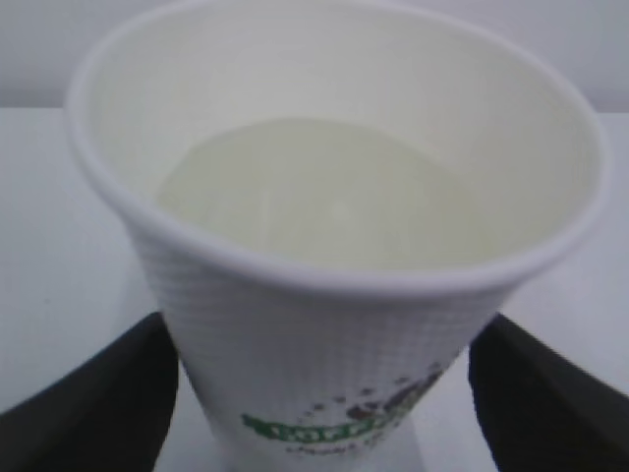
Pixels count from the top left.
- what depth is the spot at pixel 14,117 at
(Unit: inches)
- 10.5in.
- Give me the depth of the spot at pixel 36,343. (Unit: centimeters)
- 16.7cm.
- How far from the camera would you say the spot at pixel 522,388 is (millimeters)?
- 88mm.
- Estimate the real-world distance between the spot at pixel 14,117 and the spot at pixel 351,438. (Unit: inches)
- 10.3in.
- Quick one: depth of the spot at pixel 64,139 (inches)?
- 10.1in.
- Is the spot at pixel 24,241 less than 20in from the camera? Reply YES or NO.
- YES.
